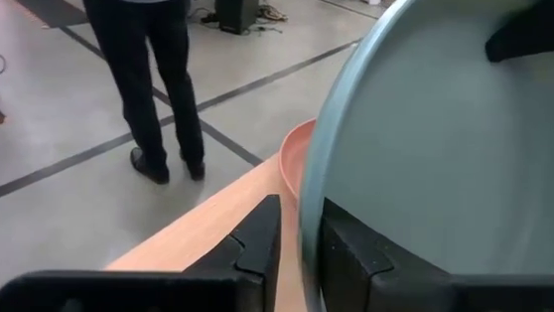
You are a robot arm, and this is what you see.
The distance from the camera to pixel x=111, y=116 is 6.7 feet.
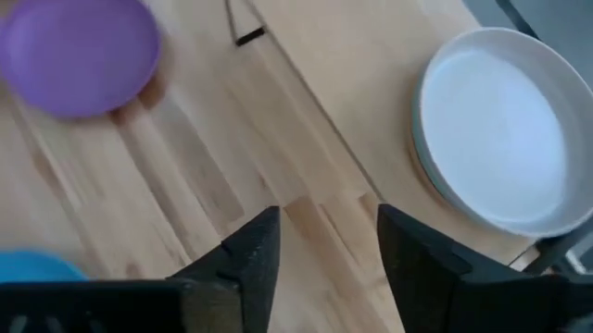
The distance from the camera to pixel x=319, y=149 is 1.4 feet.
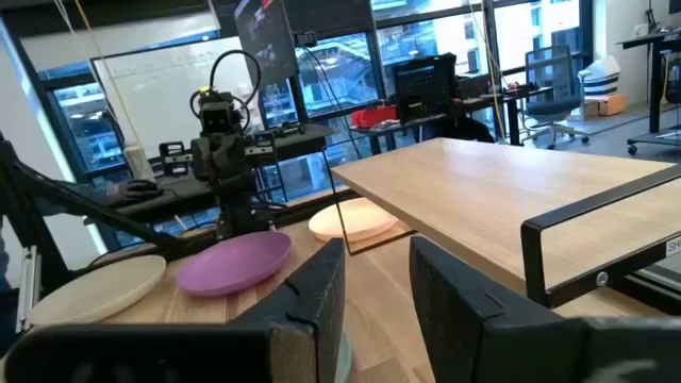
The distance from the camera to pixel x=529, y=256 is 0.5 feet.
